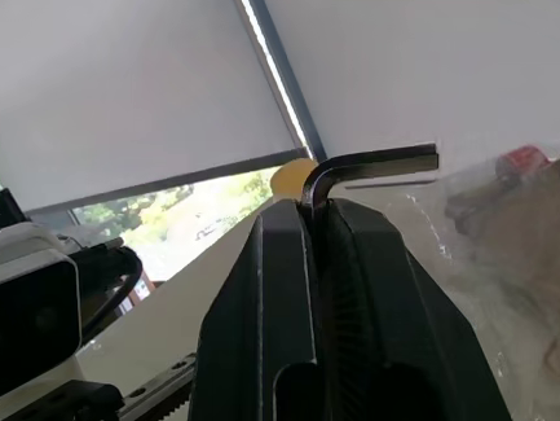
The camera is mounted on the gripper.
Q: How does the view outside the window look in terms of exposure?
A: It is very bright and washed out compared with the darker objects indoors.
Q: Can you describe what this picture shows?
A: A black two-jawed gripper holds a bent metal hex key, with pale window blinds, a strip of bright greenery outside, dark equipment on the left and clear plastic on the right.
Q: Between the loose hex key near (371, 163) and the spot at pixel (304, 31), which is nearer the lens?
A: the loose hex key near (371, 163)
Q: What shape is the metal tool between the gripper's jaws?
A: It is L-shaped, with a rounded bend.
